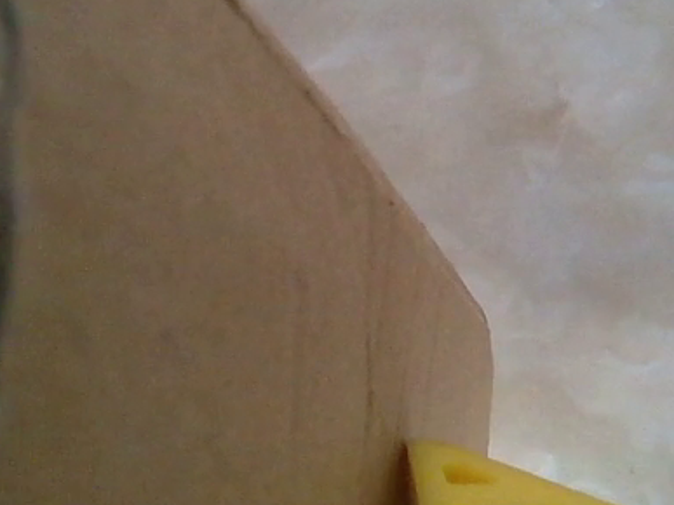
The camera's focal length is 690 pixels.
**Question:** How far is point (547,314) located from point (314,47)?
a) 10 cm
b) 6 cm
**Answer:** a

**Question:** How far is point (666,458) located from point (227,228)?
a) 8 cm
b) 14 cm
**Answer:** b

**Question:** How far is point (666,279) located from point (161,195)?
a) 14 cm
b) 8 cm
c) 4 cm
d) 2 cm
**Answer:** a

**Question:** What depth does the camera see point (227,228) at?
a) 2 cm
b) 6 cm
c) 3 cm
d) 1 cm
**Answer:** b

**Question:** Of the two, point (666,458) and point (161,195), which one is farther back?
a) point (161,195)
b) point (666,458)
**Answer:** b

